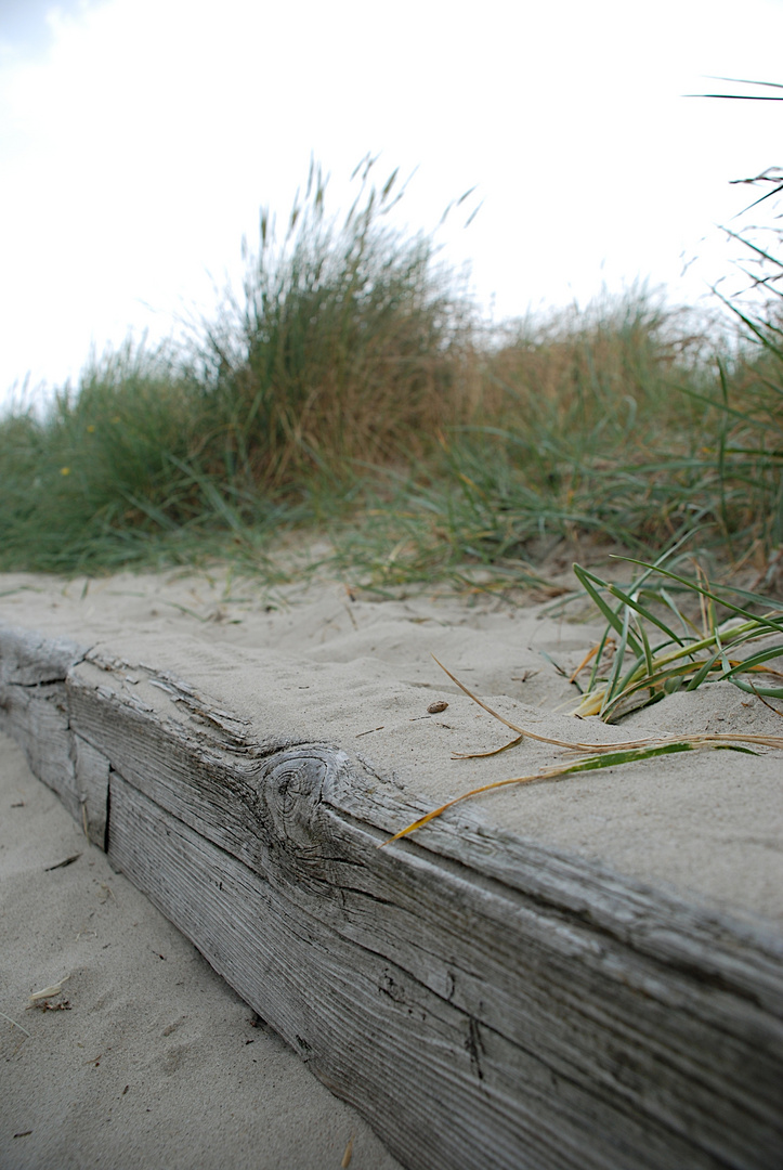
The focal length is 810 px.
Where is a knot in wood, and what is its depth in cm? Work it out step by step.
Location: (294, 795)
Endpoints: (286, 844), (301, 748)
Size in pixels = sqrt((301 - 286)^2 + (844 - 748)^2) = 97 px
Physical size: about 5.9 cm
Distance from the camera = focal length * physical size / size in pixels = 810 * 5.9 / 97 = 49.3 cm
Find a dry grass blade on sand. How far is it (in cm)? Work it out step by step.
Location: (589, 761)
Endpoints: (381, 842), (782, 736)
Size in pixels = sqrt((782 - 381)^2 + (842 - 736)^2) = 415 px
Physical size: about 23.8 cm
Distance from the camera = focal length * physical size / size in pixels = 810 * 23.8 / 415 = 46.5 cm
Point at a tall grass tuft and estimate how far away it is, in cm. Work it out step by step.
Location: (334, 346)
Endpoints: (251, 488), (394, 174)
Size in pixels = sqrt((394 - 251)^2 + (488 - 174)^2) = 345 px
Physical size: about 85.0 cm
Distance from the camera = focal length * physical size / size in pixels = 810 * 85.0 / 345 = 199.6 cm
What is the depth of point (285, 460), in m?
1.942
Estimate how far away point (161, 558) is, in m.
1.750
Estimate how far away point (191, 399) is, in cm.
204.1
